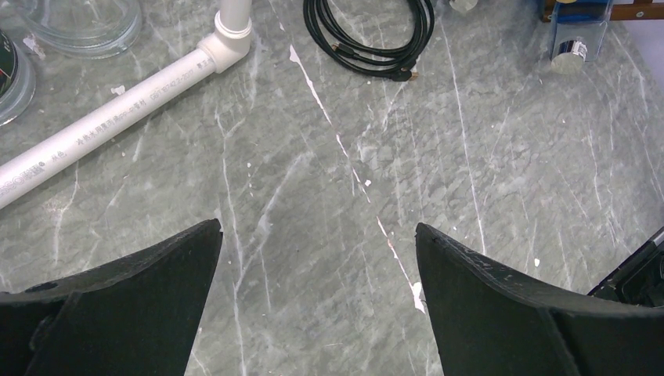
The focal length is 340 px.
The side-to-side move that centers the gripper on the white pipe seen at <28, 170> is 22.7 cm to the left.
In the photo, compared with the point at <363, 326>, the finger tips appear higher.
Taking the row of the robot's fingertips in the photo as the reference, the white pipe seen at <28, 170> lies above it.
